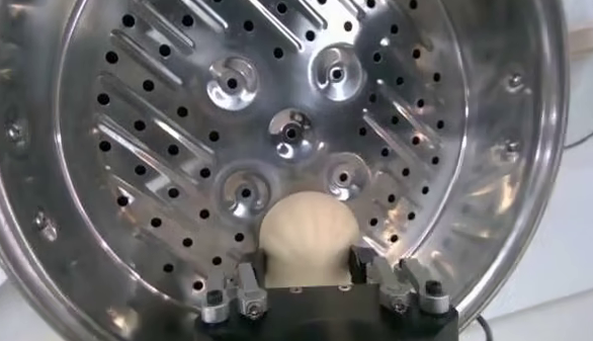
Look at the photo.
**How far is the tray near (187, 119) from me, looking through this camera, in cm? Leave out the unit.**
21.2

**If I'm looking through this camera, how far away is the spot at pixel (193, 132), in cm? Leave out the unit.**
21.4

**Depth to the spot at pixel (389, 72), please. (Unit: cm) Leave out the unit.**
24.2

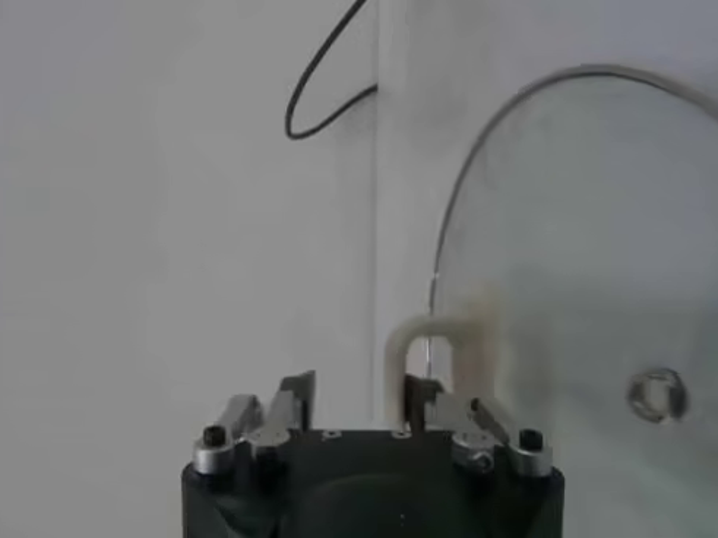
**How far is the lid near (623, 249) from me, looking through this camera, in cm? Leave out the unit.**
17.4

**If I'm looking through this camera, how far away is the spot at pixel (277, 373), in cm? Leave out the unit.**
56.3

**Depth to the spot at pixel (205, 72), please. (Unit: cm) Leave out the unit.**
55.5

